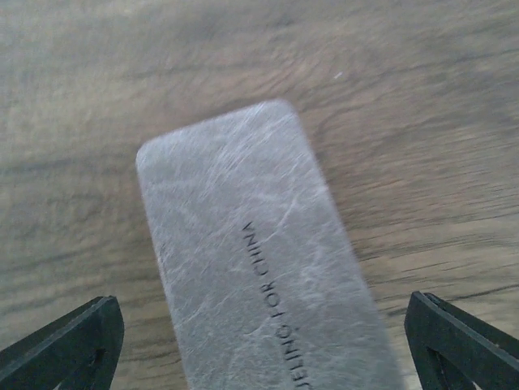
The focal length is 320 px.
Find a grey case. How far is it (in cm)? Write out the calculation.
Position in the image: (272, 309)
Opposite edges: (166, 296), (348, 240)
Apparent size = sqrt((348 - 166)^2 + (296 - 240)^2) = 190 px
True size: about 6.4 cm
Distance from the camera = focal length * true size / apparent size = 320 * 6.4 / 190 = 10.8 cm
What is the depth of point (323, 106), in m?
0.160
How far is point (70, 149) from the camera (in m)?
0.163
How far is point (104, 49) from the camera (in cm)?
17.8
